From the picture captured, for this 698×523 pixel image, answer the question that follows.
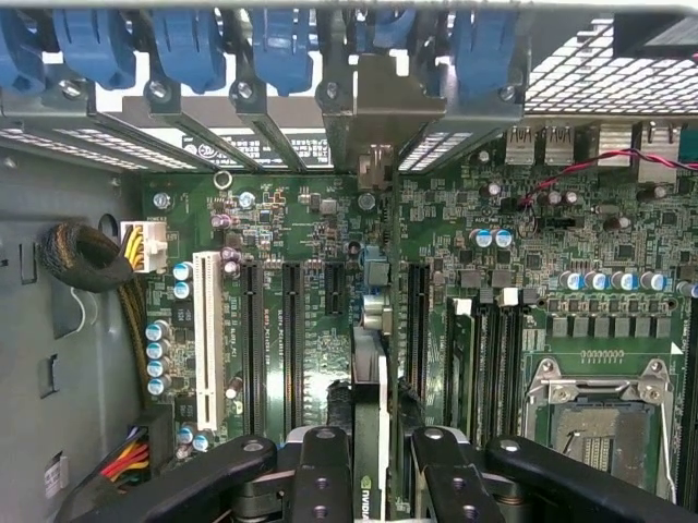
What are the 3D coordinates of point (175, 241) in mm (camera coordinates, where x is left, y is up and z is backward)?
(85, 12, -210)

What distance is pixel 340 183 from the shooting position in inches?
8.21

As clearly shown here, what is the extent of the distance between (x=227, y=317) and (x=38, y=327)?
0.08m

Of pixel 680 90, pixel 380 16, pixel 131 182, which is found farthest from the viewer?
pixel 131 182

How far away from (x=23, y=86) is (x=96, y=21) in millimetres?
26

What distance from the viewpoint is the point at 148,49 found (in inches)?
3.76

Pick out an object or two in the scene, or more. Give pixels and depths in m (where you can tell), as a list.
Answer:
- empty CPU socket (600, 420): 0.218 m
- gpu (370, 372)
- green motherboard (284, 229): 0.210 m

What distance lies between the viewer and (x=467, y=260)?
8.33 inches

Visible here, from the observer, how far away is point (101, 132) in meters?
0.12

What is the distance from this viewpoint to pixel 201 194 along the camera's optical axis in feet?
0.68

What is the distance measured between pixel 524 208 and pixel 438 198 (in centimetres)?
4.0

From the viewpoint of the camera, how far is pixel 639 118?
0.564ft

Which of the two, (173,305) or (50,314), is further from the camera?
(173,305)

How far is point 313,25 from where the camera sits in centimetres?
9.2

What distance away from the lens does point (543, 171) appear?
20.7cm

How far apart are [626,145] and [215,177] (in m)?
0.18

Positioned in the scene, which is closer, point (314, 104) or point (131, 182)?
point (314, 104)

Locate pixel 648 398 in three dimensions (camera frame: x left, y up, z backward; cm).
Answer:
(-15.2, -6.7, -21.5)
